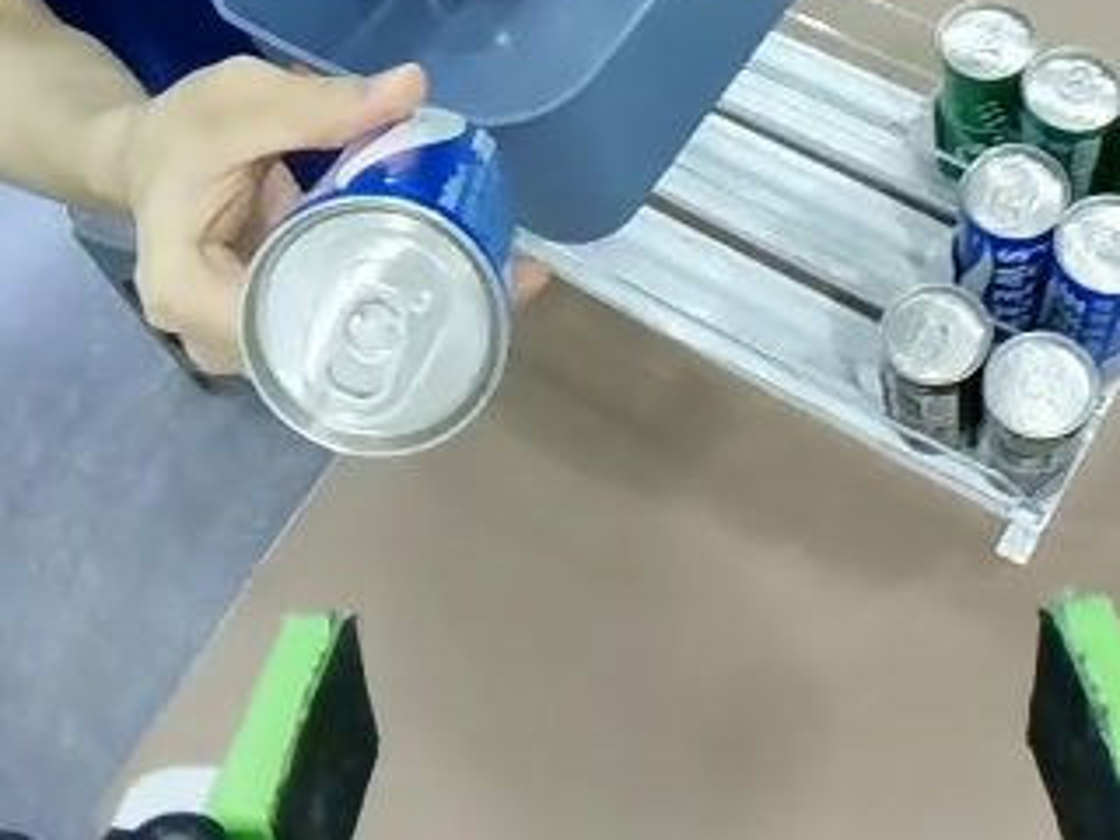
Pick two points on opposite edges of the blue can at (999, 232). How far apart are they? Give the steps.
True size ≈ 4.3 cm
Edges: (961, 222), (1049, 245)
Size in the image = √((1049 - 961)² + (245 - 222)²) = 91 px
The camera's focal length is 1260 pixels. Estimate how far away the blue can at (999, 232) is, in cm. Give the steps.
Distance = focal length × true size / size in the image = 1260 × 4.3 / 91 = 59.5 cm
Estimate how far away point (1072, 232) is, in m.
0.572
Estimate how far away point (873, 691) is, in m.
0.629
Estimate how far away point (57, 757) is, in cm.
155.0
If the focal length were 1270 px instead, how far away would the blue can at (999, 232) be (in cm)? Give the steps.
Distance = focal length × true size / size in the image = 1270 × 4.3 / 91 = 60.0 cm
